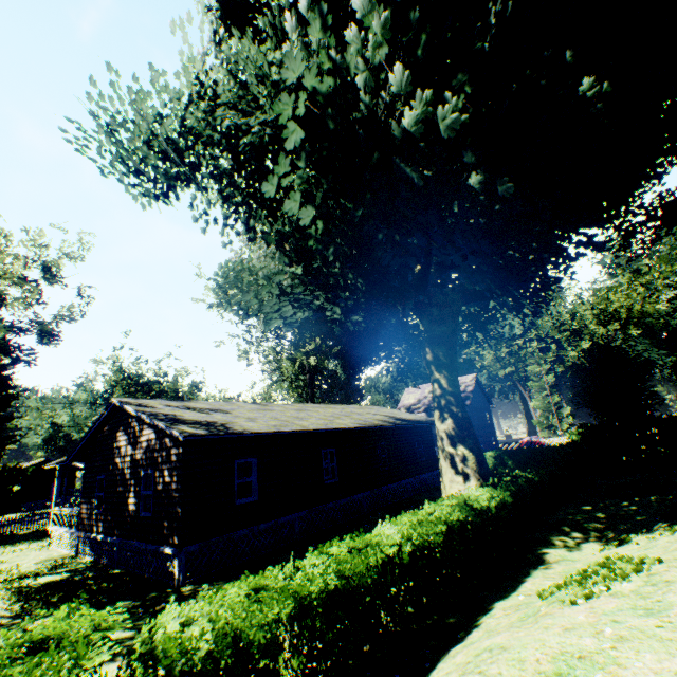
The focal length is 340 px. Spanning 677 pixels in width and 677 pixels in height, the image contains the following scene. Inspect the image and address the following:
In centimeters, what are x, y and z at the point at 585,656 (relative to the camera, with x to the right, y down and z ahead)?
(251, 323, 344)

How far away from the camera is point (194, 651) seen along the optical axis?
12.1ft

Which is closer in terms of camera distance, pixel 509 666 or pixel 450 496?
pixel 509 666

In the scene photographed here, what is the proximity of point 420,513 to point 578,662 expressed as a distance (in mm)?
5164

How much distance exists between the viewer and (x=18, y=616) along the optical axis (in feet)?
31.6

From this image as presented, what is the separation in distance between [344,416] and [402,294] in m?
11.6

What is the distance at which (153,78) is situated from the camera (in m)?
8.70

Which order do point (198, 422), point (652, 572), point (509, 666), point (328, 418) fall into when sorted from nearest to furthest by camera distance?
point (509, 666) < point (652, 572) < point (198, 422) < point (328, 418)

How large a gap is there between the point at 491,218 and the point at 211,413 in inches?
526

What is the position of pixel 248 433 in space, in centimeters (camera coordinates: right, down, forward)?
(-332, 348, 1243)

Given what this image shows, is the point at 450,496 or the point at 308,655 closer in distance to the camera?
the point at 308,655

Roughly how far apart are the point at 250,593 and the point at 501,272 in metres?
11.3

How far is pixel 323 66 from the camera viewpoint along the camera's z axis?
6672mm

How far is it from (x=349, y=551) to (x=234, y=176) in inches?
503

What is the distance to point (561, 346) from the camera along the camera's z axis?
77.1m

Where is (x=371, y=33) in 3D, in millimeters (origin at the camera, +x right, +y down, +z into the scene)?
(678, -6212, 6891)

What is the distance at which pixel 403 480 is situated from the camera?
71.0ft

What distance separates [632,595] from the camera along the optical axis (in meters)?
4.22

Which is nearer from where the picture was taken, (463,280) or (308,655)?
(308,655)

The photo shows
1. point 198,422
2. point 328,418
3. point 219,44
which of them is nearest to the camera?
point 219,44

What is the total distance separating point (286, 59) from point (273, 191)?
233cm

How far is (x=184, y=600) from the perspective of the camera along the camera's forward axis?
933 cm

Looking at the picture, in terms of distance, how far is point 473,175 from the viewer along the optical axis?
20.7 feet
